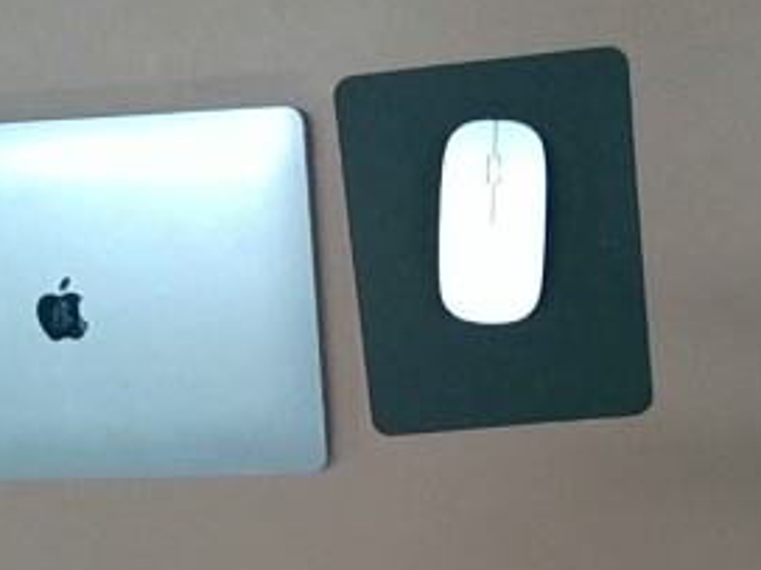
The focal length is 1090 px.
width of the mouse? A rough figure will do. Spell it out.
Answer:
fifty-seven millimetres
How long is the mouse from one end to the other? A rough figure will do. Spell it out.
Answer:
one hundred twelve millimetres
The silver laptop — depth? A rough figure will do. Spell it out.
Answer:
six hundred thirty-three millimetres
